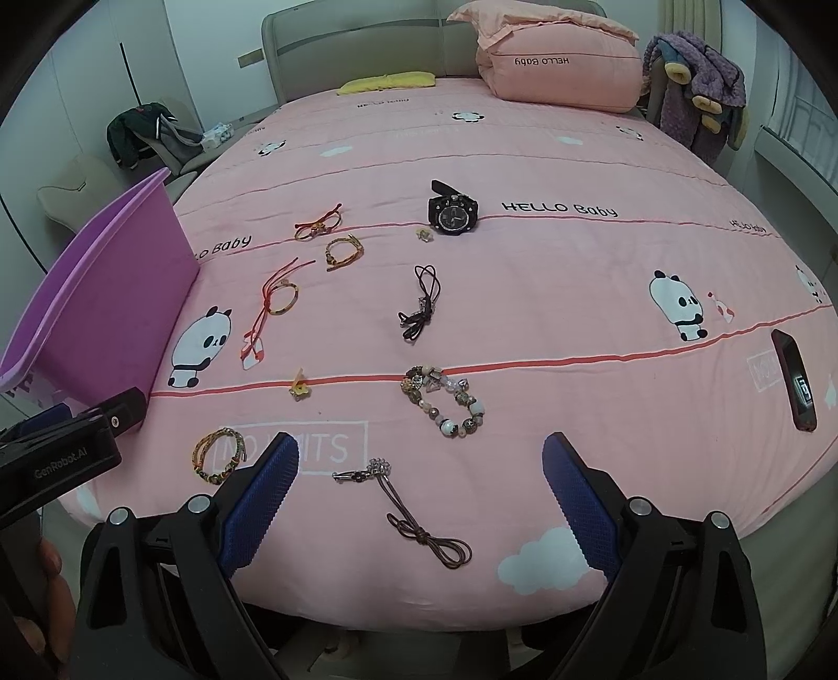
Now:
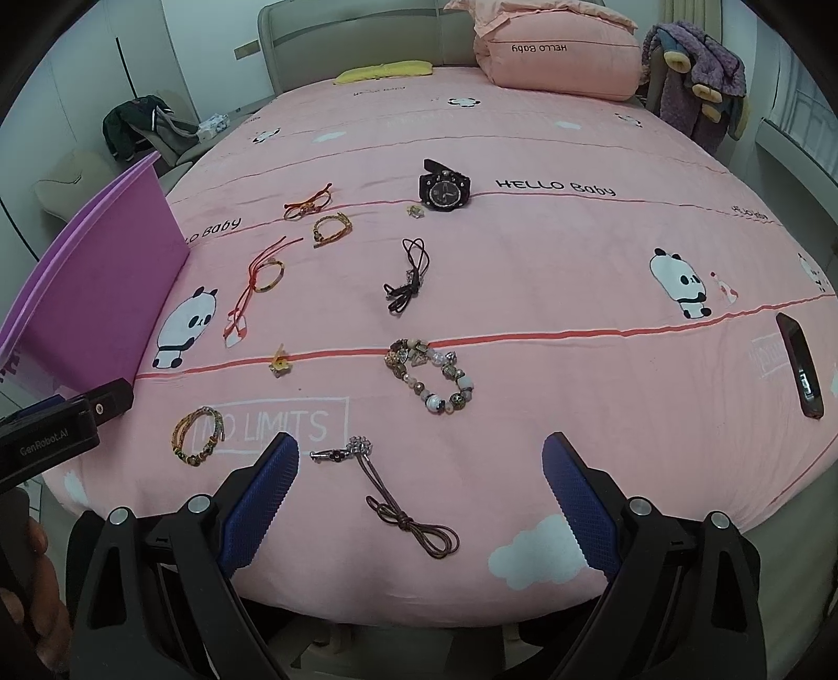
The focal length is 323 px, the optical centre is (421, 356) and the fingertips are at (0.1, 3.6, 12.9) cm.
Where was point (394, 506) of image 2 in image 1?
[412, 522]
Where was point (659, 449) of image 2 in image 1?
[657, 461]
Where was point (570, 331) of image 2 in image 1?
[573, 358]
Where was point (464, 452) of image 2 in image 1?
[476, 472]
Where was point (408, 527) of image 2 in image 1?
[425, 541]
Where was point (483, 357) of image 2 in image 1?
[493, 383]
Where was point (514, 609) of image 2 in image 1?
[520, 613]
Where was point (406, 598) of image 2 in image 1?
[421, 604]
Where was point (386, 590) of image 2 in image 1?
[402, 598]
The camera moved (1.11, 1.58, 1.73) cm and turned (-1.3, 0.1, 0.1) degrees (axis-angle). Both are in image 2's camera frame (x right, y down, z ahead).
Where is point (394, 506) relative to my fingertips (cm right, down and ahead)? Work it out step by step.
Same point in image 1: (412, 522)
Lens distortion: small
With the camera's turn undone = (412, 522) rotated by (1.3, -0.1, -0.1) degrees = (412, 513)
Shift in x = 412 − 394 = 18 px
Pixels from centre = 412 − 421 = -9 px
Depth = (focal length × move right − pixels from centre × move ahead) / shift = (323 × 1.11 − (-9) × 1.73) / 18 = (358.53 − (-15.57)) / 18 = 374.1 / 18 = 20.8 cm
Right of the camera ≈ -1.9 cm
Down from the camera ≈ 10.5 cm
Offset = (right, down, depth) − fingertips = (-1.9, 10.5, 20.8) − (0.1, 3.6, 12.9) = (-2.0, 6.9, 7.9) cm
Between the fingers? no
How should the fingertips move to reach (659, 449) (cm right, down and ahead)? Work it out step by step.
Same point in image 1: (657, 461)
Lens distortion: too large to triangulate
Depth ≈ 19.4 cm
Right of the camera ≈ 18.7 cm
Down from the camera ≈ 7.2 cm
Offset = (right, down, depth) − fingertips = (18.7, 7.2, 19.4) − (0.1, 3.6, 12.9) = (18.6, 3.6, 6.5) cm
Between the fingers? no
